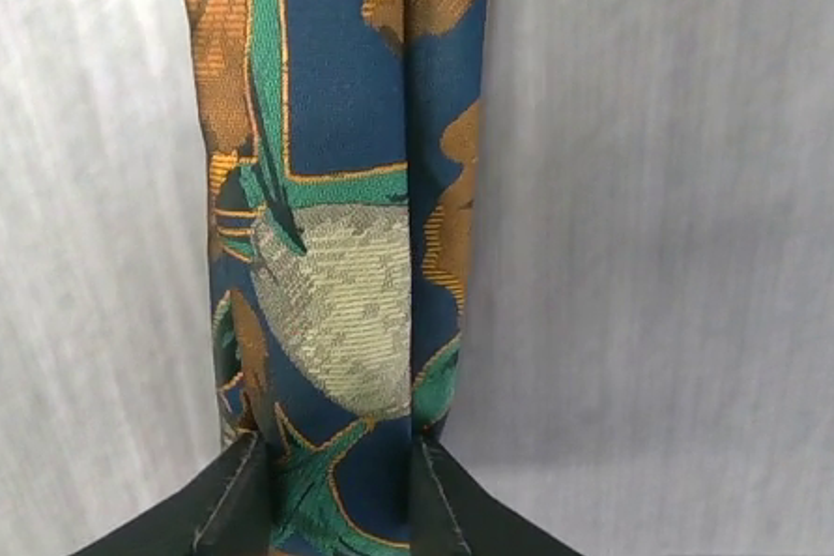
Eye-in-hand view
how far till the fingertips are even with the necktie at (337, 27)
About 1.6 cm.
